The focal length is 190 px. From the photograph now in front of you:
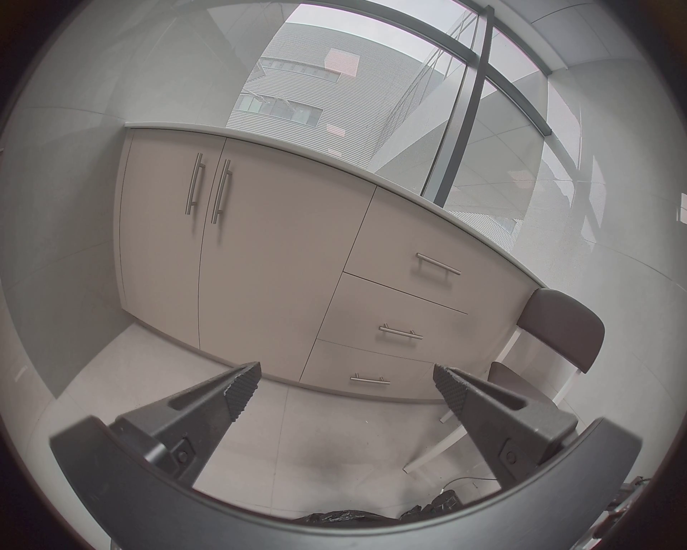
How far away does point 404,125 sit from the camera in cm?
83.2

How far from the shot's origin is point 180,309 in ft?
1.527

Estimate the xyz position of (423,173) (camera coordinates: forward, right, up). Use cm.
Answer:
(93.2, 45.2, 58.1)

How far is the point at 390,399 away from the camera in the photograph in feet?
2.500

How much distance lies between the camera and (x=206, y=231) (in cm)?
39.4

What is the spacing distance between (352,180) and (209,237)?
376 millimetres

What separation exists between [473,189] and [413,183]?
354 millimetres

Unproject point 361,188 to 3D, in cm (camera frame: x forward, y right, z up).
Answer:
(38.9, 3.9, 19.4)

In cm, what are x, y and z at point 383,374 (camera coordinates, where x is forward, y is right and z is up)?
(60.9, 14.0, -35.4)

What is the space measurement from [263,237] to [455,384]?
0.444m

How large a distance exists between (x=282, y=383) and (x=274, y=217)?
64.5 cm

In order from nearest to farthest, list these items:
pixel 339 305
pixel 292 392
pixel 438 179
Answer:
pixel 339 305
pixel 292 392
pixel 438 179

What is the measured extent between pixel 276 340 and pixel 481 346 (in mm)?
768

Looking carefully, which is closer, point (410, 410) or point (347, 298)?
point (347, 298)

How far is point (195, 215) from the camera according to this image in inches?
14.80

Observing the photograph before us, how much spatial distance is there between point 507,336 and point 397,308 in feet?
1.924

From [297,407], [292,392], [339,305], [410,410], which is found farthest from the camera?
[410,410]

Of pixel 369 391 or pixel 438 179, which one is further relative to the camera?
pixel 438 179

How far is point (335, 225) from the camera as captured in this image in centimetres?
41.6

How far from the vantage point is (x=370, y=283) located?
47.4 cm

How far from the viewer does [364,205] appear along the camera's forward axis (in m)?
0.403

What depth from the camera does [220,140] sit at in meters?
0.320
